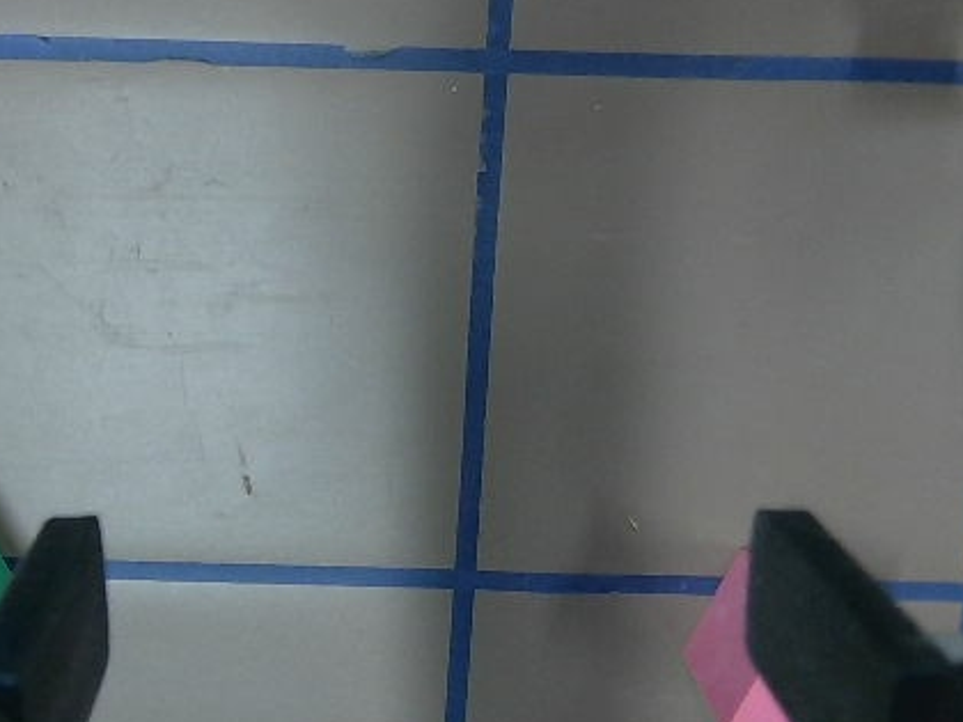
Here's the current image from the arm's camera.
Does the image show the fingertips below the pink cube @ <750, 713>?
No.

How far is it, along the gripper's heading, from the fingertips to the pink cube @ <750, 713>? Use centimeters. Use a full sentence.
Looking down the gripper's axis, the fingertips are behind the pink cube @ <750, 713> by 25.9cm.

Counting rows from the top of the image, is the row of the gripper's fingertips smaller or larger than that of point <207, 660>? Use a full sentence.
The row number is smaller for the gripper's fingertips.

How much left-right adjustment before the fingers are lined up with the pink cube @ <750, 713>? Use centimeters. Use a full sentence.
The left/right gap between the gripper fingers and the pink cube @ <750, 713> measures 15.2cm to the right.

